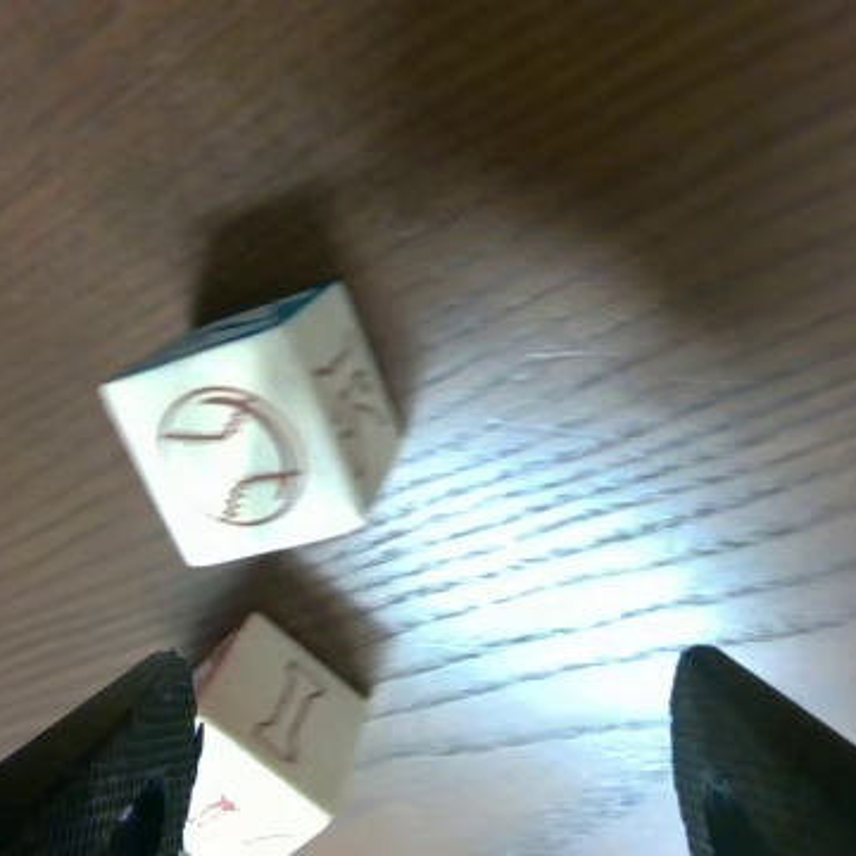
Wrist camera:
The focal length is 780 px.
Compute the displacement from the fingertips to the cube located at (253, 417) in the end-effector frame. Report lengths in mm.
Answer: Left by 23mm, up by 29mm, forward by 23mm
